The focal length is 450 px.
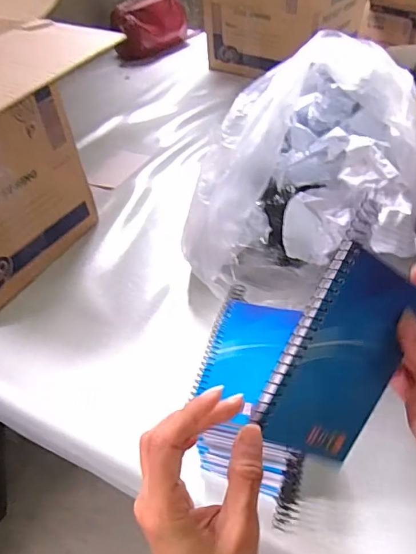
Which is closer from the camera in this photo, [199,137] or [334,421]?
[334,421]

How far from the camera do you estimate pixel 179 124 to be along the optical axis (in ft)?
3.329

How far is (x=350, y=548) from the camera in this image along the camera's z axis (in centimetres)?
37.4

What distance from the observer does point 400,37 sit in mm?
1896

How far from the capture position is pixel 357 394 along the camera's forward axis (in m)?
0.283

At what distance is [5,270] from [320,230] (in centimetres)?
42.6

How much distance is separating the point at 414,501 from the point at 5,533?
1096 millimetres

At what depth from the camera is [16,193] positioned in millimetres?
618

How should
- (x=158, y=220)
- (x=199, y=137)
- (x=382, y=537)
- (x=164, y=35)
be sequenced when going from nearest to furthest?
(x=382, y=537) < (x=158, y=220) < (x=199, y=137) < (x=164, y=35)

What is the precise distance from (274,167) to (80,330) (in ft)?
1.103

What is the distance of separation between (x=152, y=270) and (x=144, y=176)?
26.5 cm

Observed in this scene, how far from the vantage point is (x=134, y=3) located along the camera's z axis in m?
1.226

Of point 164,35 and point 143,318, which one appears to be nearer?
point 143,318

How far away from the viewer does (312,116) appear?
0.686 meters

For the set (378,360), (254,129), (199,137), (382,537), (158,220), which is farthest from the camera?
(199,137)

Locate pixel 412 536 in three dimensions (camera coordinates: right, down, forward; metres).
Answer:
(0.188, 0.238, 0.382)

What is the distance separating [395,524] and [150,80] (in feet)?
3.719

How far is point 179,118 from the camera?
3.356 feet

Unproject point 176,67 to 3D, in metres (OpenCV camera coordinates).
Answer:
(-0.078, -0.532, 1.232)

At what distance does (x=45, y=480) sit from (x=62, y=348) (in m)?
0.786

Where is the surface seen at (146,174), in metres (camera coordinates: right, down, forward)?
(-0.114, -0.188, 0.876)

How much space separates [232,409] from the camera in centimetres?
25.7
